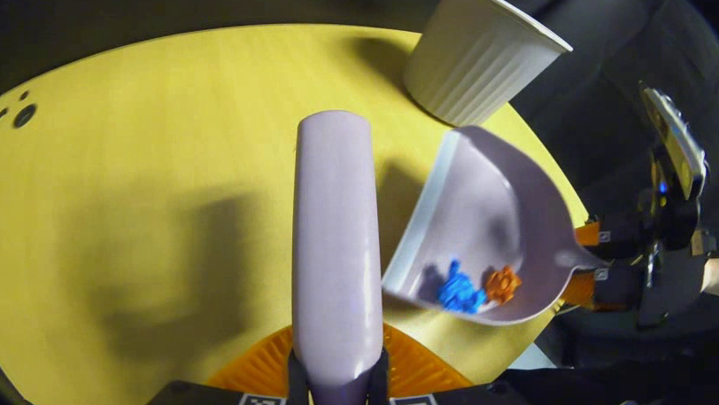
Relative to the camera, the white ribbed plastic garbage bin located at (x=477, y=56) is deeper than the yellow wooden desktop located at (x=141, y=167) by forty-four millimetres.
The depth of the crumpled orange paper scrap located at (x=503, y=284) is two hundred forty-one millimetres.
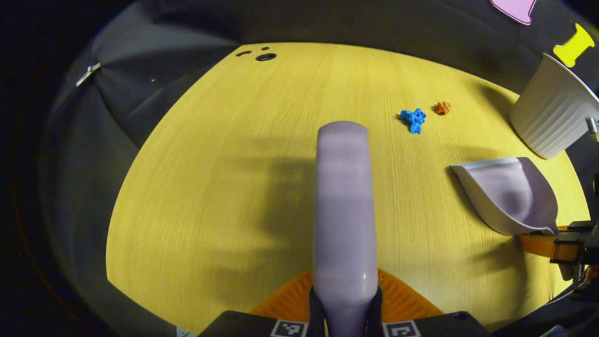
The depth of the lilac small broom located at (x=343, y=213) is one hundred eight millimetres.
